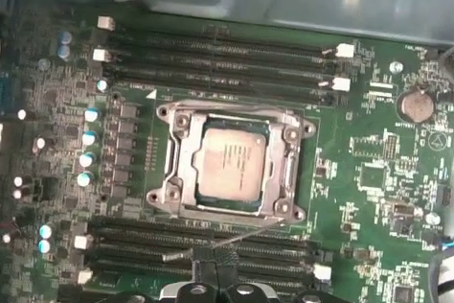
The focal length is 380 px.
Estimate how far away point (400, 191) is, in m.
0.248
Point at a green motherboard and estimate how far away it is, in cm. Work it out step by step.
Location: (374, 104)
Endpoints: (11, 174), (452, 158)
Span in the image = sqrt((452 - 11)^2 + (174 - 158)^2) = 441 px
Actual span: about 29.3 cm
Depth = focal length * actual span / span in the image = 380 * 29.3 / 441 = 25.2 cm
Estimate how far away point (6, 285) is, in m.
0.251
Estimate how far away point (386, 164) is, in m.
0.249
